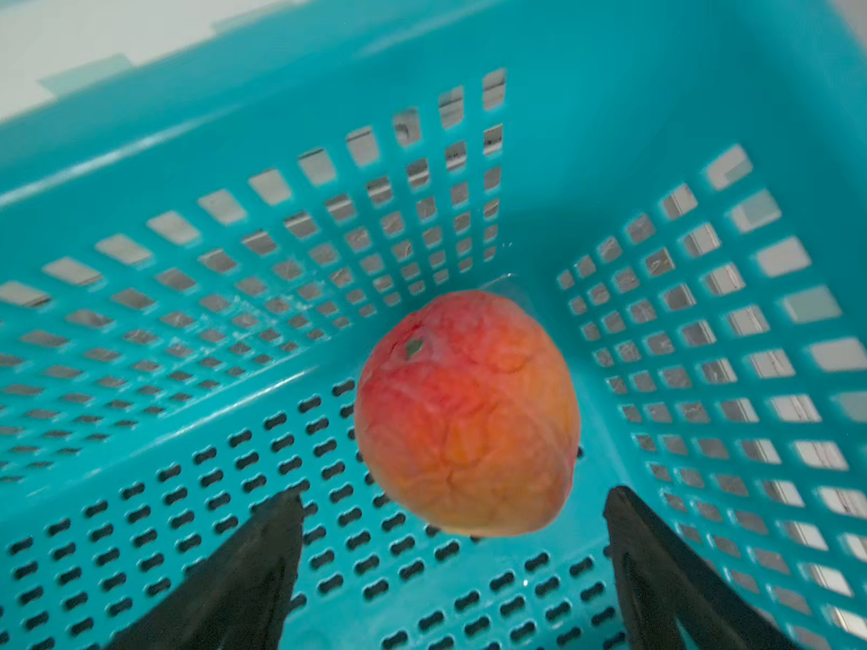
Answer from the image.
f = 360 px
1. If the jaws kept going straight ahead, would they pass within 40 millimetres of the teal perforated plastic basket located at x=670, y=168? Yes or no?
no
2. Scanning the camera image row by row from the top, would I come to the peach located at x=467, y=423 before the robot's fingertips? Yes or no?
Yes.
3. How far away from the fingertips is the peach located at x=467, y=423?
Distance is 2.6 centimetres.
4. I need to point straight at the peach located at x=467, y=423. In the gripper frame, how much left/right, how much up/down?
Shift 0.3 centimetres right and 2.5 centimetres up.
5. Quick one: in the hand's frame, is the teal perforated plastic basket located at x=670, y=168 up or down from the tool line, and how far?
It's 7.7 centimetres up in the gripper's frame.
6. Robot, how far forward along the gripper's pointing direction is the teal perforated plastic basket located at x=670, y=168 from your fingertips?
3.8 centimetres or so.
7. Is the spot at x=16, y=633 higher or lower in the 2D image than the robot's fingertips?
The spot at x=16, y=633 is lower in the 2D image.
